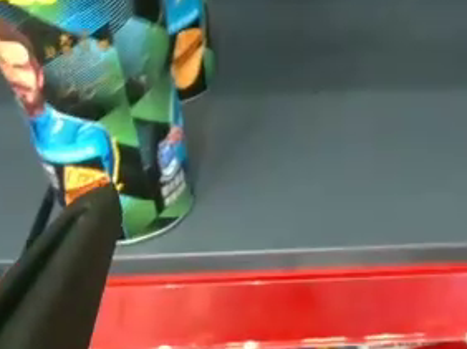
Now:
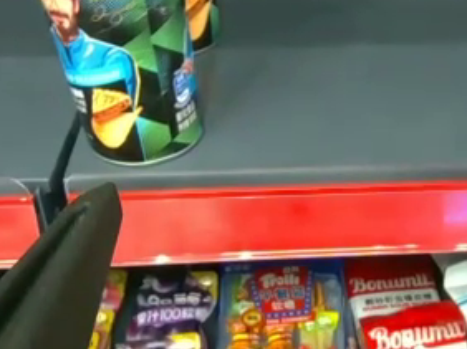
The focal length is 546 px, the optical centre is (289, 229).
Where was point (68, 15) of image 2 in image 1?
[32, 89]
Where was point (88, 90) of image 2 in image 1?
[59, 166]
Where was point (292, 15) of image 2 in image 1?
[293, 54]
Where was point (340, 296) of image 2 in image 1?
hidden
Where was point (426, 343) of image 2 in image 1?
out of view
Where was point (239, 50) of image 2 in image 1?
[235, 97]
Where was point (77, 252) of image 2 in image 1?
on the gripper
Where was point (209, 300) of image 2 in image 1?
hidden
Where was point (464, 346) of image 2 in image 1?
out of view
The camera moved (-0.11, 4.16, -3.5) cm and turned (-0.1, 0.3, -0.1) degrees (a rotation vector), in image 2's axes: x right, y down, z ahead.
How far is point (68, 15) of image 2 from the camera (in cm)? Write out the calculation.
Match in image 1: (32, 89)
Lens distortion: small
Corrected for the turn = (32, 89) rotated by (0.1, -0.3, 0.1) degrees = (29, 87)
Disparity in y = 87 - 15 = 72 px
Pixels from centre = 87 - 229 = -142 px
Depth = (focal length * move down - pixels from centre * move ahead) / disparity = (546 * 4.16 - (-142) * (-3.5)) / 72 = (2271.36 - 497) / 72 = 1774.36 / 72 = 24.6 cm
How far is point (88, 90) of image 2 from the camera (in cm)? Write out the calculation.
Match in image 1: (59, 166)
Lens distortion: small
Corrected for the turn = (59, 166) rotated by (0.1, -0.3, 0.1) degrees = (56, 164)
Disparity in y = 164 - 90 = 74 px
Pixels from centre = 164 - 229 = -65 px
Depth = (focal length * move down - pixels from centre * move ahead) / disparity = (546 * 4.16 - (-65) * (-3.5)) / 74 = (2271.36 - 227.5) / 74 = 2043.86 / 74 = 27.6 cm
